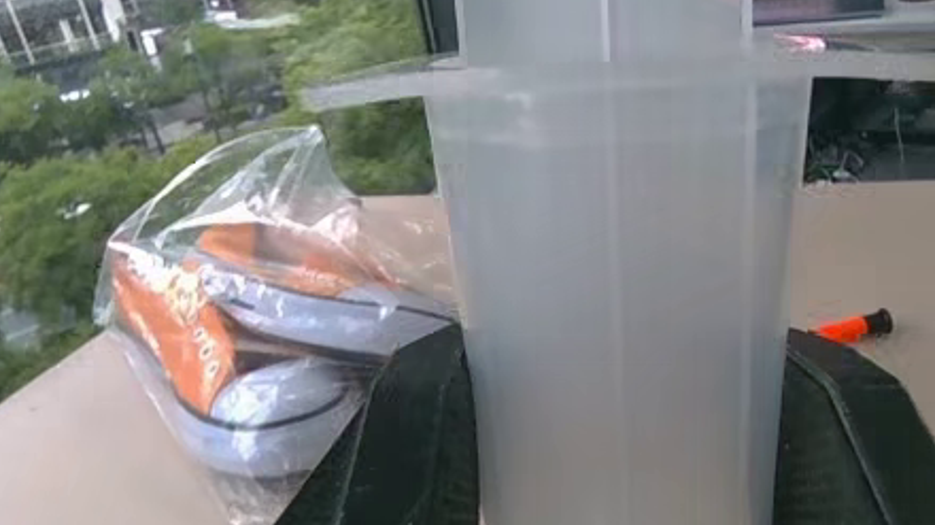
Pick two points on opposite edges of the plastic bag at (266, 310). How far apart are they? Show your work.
Physical size ~ 13.8 cm
Edges: (157, 410), (366, 219)
Size in pixels = sqrt((366 - 157)**2 + (410 - 219)**2) = 283 px
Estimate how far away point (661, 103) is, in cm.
7.3
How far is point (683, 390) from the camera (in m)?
0.079
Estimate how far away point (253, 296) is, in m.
0.367
